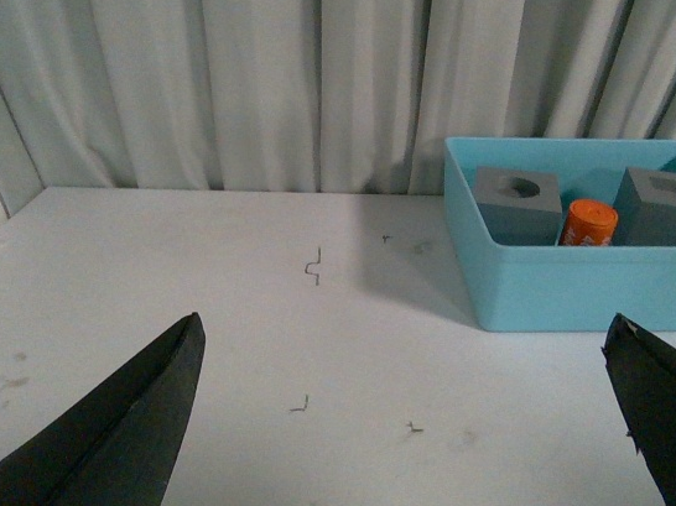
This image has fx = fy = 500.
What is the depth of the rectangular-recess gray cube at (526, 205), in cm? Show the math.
Actual span: about 8.3 cm
Opposite edges: (478, 205), (561, 205)
Span in pixels = 561 - 478 = 83 px
Distance = focal length * actual span / span in pixels = 500 * 8.3 / 83 = 50.0 cm
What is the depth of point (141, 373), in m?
0.080
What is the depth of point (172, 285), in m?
0.517
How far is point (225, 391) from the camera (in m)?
0.402
